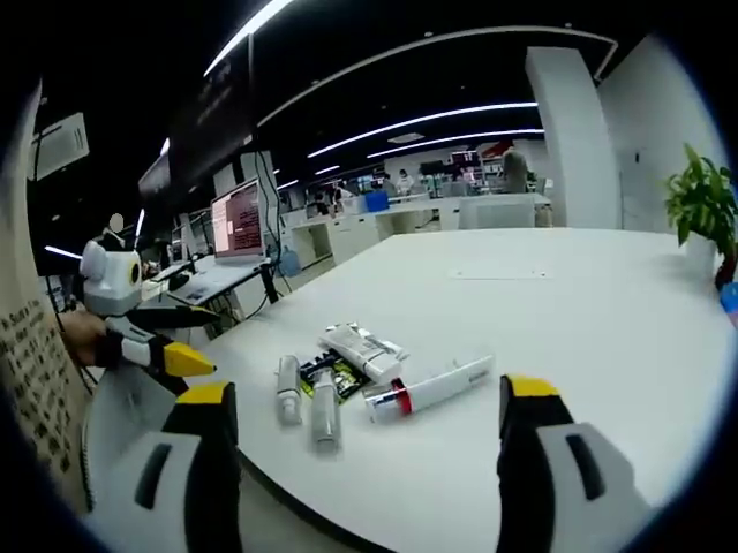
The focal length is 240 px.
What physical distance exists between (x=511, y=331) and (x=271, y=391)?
0.396m

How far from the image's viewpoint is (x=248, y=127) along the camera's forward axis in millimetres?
410

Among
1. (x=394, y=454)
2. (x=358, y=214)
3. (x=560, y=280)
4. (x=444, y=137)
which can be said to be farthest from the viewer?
(x=444, y=137)

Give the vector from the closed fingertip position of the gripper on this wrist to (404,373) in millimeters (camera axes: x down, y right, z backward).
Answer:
(84, 41, -191)

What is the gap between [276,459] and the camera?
20.4 cm

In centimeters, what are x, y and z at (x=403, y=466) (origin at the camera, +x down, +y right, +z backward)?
(18.8, 3.5, -18.2)

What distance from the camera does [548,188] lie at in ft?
9.568

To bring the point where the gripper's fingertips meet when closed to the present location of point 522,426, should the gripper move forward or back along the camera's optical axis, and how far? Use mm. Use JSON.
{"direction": "back", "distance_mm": 69}

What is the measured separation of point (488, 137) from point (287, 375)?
19.141ft

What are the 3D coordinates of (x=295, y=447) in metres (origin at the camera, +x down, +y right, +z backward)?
(0.201, -0.083, -0.221)

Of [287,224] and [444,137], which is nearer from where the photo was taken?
[287,224]

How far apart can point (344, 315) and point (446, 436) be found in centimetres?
36.3

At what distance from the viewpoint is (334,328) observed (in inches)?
17.72

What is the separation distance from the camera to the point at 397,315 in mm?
483

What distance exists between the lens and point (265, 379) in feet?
1.163

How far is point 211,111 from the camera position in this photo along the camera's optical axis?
0.448 metres

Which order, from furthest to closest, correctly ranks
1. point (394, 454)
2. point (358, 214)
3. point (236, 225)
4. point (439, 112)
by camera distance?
point (439, 112), point (358, 214), point (236, 225), point (394, 454)

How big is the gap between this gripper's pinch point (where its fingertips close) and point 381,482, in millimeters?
148

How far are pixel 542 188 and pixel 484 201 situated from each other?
3.256 metres

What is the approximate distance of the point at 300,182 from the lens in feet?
17.066

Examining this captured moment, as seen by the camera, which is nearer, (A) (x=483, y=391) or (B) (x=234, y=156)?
(A) (x=483, y=391)

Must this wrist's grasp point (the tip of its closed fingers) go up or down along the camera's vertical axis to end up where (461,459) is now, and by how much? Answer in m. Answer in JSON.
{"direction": "down", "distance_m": 0.124}

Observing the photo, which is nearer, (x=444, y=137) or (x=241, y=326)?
(x=241, y=326)

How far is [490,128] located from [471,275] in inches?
213.63

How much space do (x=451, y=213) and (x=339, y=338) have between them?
2163mm

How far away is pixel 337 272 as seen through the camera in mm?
853

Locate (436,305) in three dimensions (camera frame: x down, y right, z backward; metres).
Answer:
(0.064, 0.143, -0.483)
